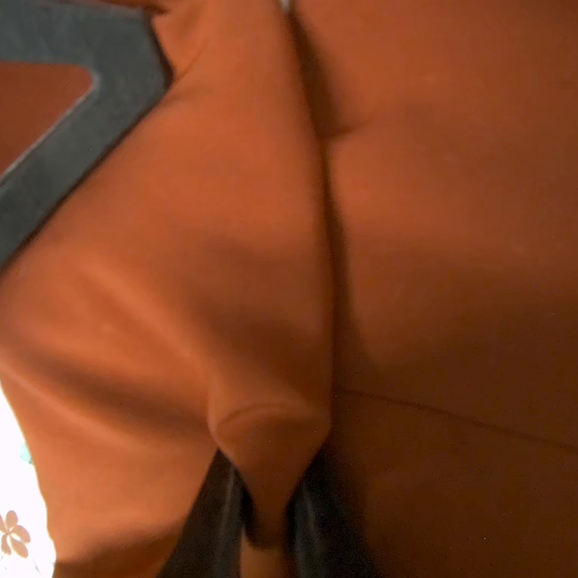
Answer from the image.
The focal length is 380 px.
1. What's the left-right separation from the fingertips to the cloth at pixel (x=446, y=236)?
The lateral move that lines the hand up with the cloth at pixel (x=446, y=236) is 34 mm to the right.
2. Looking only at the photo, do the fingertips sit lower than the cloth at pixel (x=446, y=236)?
Yes.
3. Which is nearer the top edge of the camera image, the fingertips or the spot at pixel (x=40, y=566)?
The fingertips are closer to the top edge than the spot at pixel (x=40, y=566).
